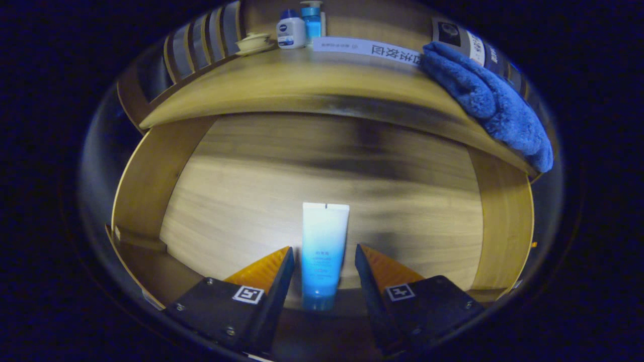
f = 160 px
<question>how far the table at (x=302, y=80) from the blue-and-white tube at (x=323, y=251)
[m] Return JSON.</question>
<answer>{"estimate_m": 0.16}</answer>
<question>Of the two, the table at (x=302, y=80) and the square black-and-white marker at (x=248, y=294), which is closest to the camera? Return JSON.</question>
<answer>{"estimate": "square black-and-white marker"}</answer>
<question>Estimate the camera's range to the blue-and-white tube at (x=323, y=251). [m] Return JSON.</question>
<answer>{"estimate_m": 0.14}</answer>
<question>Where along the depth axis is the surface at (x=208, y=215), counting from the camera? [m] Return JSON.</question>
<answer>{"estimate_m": 0.17}</answer>
